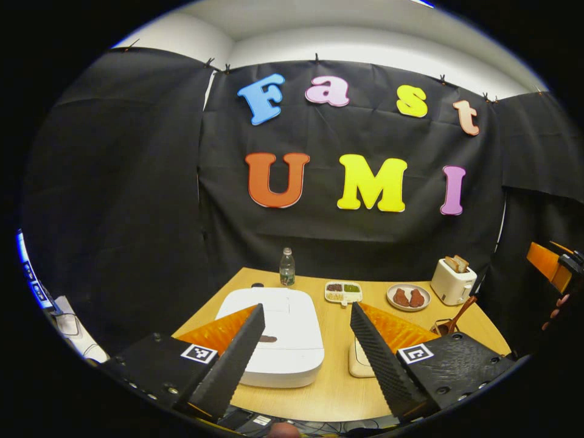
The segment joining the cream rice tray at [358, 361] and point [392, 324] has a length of 36.2 cm.
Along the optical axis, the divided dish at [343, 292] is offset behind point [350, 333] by 22.6 cm.
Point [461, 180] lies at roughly 65.1 cm from the camera.
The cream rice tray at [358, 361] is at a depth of 30.3 cm.
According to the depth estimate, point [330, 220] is 89.6 cm from the camera.
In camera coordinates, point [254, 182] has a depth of 93.4 cm.
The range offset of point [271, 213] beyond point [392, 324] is 84.3 cm.
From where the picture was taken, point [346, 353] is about 38.0 cm away.
